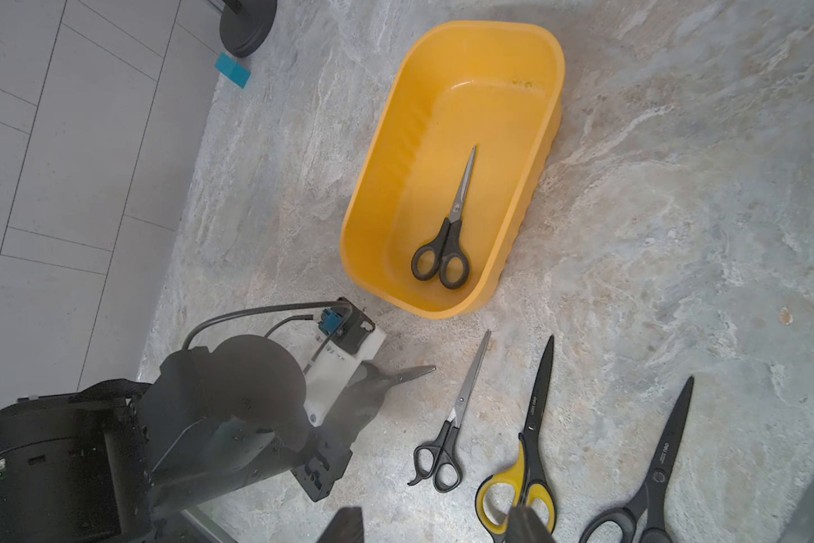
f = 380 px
Question: How far forward until the jaws are level with the silver-bladed scissors at pixel (440, 448)? Give it in m.
Answer: Roughly 0.218 metres.

Question: distance from fingertips to the slim black-handled steel scissors at pixel (647, 504)? Give it in m.
Answer: About 0.277 metres.

Question: Tell me the along-axis distance from the gripper's tips to the blade at pixel (477, 359). Give it in m.
Answer: 0.255 metres from the fingertips.

